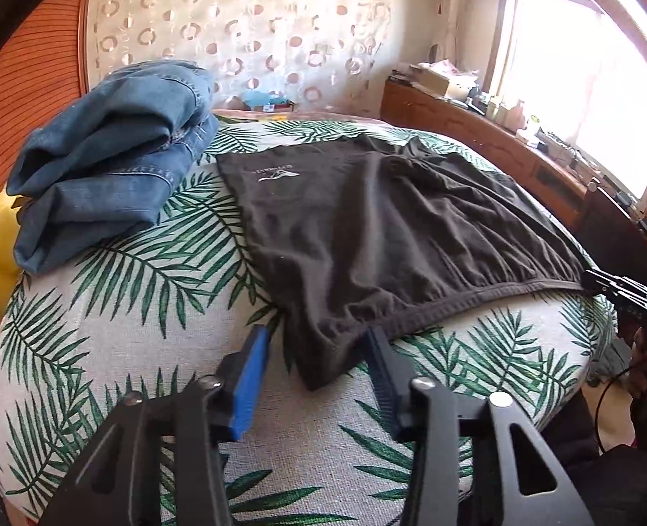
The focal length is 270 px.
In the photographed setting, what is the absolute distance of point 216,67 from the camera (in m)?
1.37

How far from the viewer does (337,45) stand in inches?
58.45

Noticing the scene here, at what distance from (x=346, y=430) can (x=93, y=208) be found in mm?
197

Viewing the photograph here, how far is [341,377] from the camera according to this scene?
4.62 inches

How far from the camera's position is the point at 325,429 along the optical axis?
0.10 meters

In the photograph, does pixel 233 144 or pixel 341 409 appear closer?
pixel 341 409

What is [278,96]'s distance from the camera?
65.46 inches

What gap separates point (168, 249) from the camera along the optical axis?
0.523 feet

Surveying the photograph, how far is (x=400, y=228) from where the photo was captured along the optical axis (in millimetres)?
194

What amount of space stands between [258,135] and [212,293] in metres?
0.27

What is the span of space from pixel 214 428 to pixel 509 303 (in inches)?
8.02

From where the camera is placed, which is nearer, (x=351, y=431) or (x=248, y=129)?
(x=351, y=431)

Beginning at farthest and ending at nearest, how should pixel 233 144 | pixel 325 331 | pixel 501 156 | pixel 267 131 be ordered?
1. pixel 501 156
2. pixel 267 131
3. pixel 233 144
4. pixel 325 331

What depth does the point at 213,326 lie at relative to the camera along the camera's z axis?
0.13m

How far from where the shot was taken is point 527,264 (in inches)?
7.60

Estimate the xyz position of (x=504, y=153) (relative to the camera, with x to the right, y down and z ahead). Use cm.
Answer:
(96.6, -58.5, 109.9)

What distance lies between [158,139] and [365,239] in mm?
156

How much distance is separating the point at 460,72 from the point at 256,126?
1.97 meters

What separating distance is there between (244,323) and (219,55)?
1986 millimetres

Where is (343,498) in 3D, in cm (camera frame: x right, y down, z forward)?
(0.9, 9.3, 7.6)

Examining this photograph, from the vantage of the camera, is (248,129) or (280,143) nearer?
(280,143)

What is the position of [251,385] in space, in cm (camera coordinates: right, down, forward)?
(-2.4, 4.2, 8.3)

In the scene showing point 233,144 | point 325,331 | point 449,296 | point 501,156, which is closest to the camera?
point 325,331
